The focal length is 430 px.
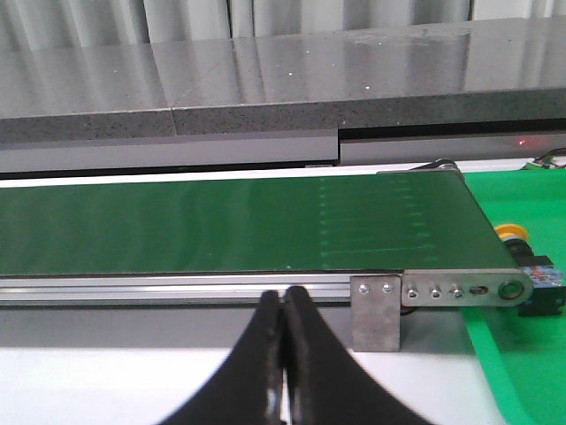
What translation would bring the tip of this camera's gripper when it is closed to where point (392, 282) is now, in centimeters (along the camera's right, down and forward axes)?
(6.6, 1.8, 15.6)

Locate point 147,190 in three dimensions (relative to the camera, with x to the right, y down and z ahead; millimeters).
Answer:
(-131, -12, 407)

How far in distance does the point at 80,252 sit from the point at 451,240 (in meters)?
0.27

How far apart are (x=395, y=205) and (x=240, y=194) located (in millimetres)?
134

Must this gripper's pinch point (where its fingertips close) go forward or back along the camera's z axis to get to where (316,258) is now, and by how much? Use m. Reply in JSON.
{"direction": "forward", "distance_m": 0.174}

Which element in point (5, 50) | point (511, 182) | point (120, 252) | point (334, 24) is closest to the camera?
point (120, 252)

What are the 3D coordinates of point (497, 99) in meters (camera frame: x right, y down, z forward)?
(0.240, -0.118, 0.497)

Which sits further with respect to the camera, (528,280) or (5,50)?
(5,50)

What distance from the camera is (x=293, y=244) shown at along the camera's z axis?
1.015 feet

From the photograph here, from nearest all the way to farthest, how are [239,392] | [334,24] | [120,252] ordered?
[239,392] < [120,252] < [334,24]

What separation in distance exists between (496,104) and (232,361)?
50.9cm

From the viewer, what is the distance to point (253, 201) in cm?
37.2

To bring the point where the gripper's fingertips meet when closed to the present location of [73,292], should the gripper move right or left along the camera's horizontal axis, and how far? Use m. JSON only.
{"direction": "left", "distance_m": 0.149}

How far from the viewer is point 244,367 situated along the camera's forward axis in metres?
0.08

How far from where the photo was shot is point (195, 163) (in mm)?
583

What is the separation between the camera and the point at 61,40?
1.07 meters

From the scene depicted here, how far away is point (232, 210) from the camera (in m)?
0.36

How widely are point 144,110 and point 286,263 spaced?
0.34m

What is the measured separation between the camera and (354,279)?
0.28 metres

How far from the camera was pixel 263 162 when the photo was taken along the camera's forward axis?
57.5 cm

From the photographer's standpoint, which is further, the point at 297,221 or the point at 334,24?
the point at 334,24

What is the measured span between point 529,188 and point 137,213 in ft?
1.22

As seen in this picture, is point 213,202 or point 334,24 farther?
point 334,24

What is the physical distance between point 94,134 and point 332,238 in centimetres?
39.1

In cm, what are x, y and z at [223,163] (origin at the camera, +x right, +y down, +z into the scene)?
(-8.5, -5.3, 58.0)

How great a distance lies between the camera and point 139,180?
1.925 ft

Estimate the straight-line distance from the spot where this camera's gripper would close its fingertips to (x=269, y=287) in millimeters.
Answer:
173
